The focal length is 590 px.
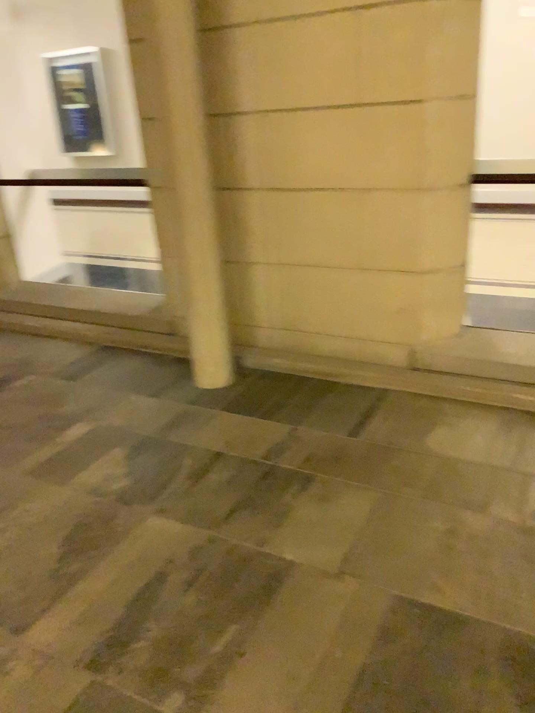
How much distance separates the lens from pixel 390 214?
2928 millimetres

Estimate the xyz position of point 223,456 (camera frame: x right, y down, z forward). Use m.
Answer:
(-0.18, 0.46, 2.51)

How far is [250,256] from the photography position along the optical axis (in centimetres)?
342

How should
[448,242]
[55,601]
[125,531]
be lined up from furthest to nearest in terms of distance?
[448,242], [125,531], [55,601]

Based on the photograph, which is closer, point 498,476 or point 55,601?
point 55,601

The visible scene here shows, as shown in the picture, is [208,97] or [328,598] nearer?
[328,598]

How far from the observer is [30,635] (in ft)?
5.63

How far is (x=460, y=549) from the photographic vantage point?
1.90m

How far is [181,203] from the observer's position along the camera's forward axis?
286 centimetres

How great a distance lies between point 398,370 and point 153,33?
1.97 metres

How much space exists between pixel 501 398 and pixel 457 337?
1.72 ft

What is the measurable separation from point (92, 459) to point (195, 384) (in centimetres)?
75

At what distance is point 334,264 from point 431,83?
983mm

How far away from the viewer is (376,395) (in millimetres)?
2900

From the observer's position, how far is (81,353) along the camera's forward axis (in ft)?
12.1

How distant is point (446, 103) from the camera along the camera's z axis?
264cm

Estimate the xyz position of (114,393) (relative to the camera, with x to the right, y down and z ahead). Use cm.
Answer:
(-81, 23, 314)

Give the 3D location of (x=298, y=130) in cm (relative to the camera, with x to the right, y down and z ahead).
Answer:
(16, -110, 299)

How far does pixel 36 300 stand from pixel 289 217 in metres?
2.31

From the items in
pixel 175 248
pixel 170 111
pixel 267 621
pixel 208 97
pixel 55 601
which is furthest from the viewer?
pixel 175 248

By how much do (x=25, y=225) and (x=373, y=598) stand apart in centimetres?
409

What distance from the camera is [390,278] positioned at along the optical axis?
3.05 metres
